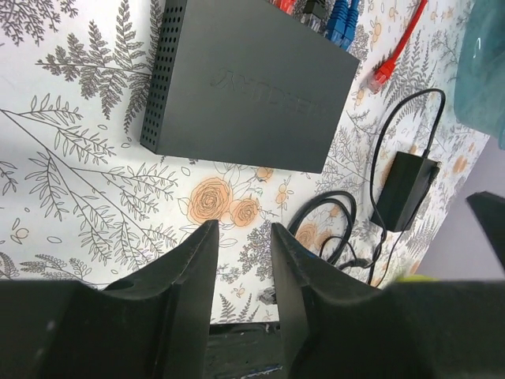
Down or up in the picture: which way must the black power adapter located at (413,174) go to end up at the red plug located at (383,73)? up
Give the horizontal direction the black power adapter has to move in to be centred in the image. left
